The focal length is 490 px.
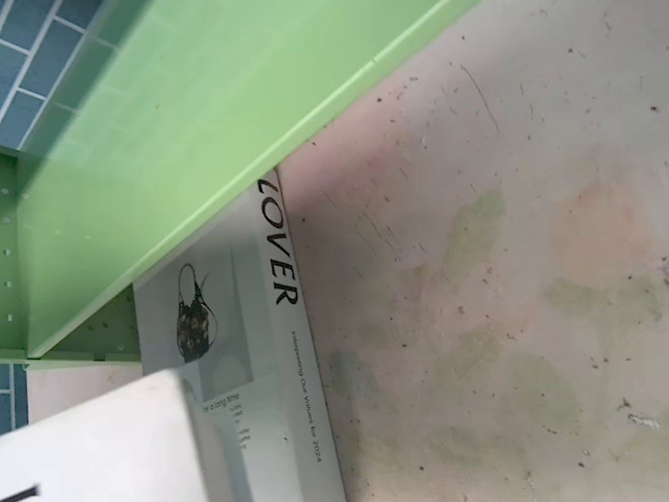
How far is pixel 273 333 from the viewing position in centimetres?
33.0

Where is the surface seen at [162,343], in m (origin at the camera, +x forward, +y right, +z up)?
(0.412, -0.151, -0.077)

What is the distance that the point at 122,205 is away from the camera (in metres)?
0.316

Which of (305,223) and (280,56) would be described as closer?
(280,56)

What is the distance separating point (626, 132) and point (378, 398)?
0.611ft

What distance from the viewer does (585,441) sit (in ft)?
0.796

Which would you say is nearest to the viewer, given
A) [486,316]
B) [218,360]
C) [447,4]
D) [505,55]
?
[447,4]

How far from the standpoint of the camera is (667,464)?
22.2 cm

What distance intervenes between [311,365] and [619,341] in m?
0.184

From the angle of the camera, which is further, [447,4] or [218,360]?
[218,360]

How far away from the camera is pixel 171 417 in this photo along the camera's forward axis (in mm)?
160

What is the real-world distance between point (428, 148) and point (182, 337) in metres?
0.231

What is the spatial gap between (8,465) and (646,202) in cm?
28.7

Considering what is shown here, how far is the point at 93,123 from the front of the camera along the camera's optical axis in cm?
36.2

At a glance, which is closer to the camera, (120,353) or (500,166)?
(500,166)

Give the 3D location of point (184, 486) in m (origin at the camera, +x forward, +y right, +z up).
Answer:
(0.148, -0.049, -0.072)

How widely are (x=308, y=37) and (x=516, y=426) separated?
0.205 metres

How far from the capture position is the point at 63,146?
1.298ft

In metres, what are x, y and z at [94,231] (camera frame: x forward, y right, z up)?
(0.338, -0.171, 0.012)

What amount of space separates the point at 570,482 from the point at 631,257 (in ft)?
0.343

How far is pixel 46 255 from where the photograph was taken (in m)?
0.394

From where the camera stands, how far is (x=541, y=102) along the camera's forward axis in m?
0.286

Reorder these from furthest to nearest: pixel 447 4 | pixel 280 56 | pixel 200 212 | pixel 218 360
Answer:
pixel 218 360 → pixel 200 212 → pixel 280 56 → pixel 447 4
